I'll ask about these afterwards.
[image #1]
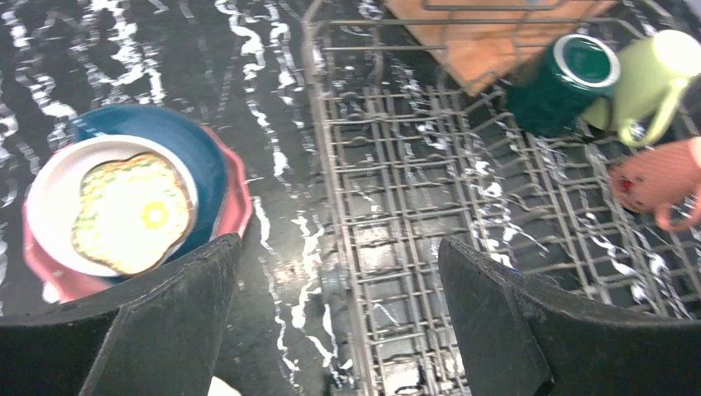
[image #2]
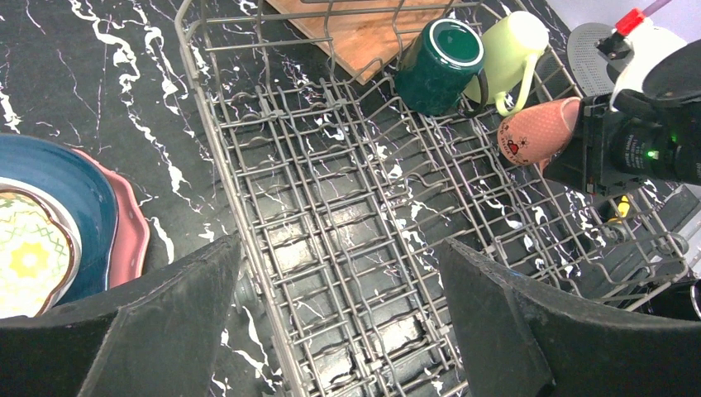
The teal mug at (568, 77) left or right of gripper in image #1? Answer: Right.
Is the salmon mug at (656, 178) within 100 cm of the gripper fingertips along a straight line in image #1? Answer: Yes.
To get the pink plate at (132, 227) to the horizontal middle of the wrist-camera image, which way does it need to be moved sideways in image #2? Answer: Right.
